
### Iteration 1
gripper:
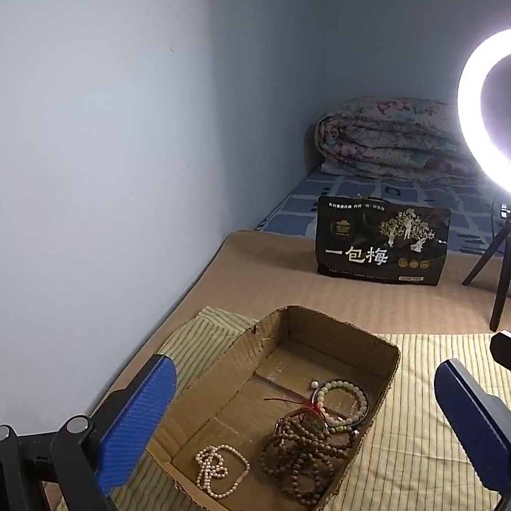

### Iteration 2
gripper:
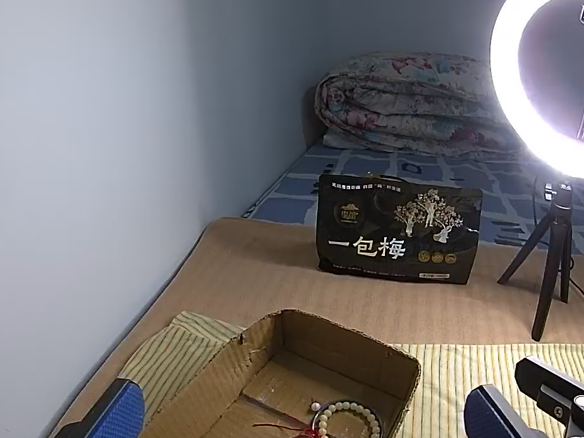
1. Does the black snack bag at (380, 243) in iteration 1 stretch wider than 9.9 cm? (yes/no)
yes
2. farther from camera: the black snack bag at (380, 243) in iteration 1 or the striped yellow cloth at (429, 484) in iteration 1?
the black snack bag
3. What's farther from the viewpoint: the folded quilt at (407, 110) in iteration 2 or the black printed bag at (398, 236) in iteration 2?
the folded quilt
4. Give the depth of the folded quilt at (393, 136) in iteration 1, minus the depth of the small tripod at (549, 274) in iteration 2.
64.4 cm
